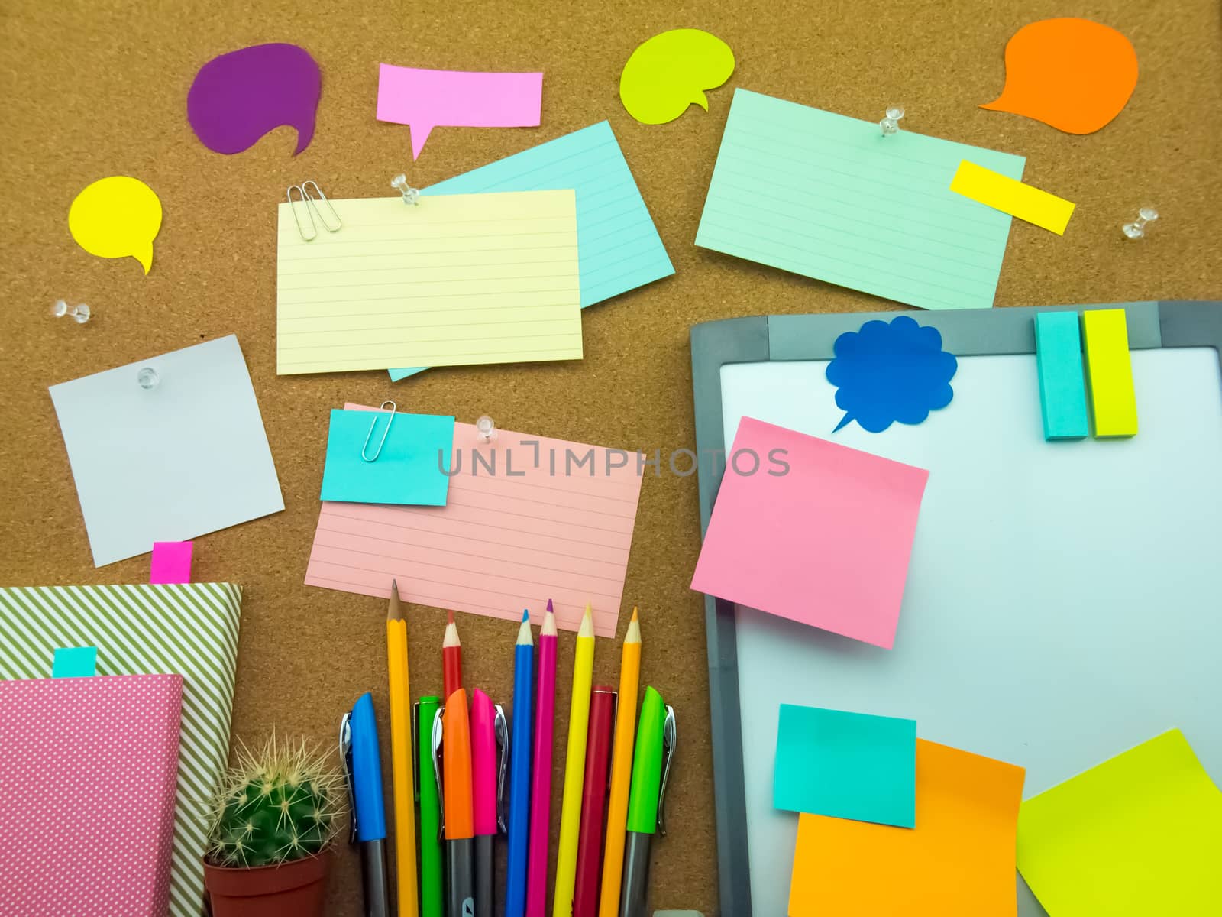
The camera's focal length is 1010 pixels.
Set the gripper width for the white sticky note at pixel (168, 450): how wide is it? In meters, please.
0.075 m

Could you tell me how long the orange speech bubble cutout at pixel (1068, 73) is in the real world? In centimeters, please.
6.8 cm

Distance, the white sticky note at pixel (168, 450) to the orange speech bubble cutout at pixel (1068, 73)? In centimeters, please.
40.3 cm

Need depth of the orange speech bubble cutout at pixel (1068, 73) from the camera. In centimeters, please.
42.5 cm

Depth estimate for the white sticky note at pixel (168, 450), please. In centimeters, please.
40.9 cm

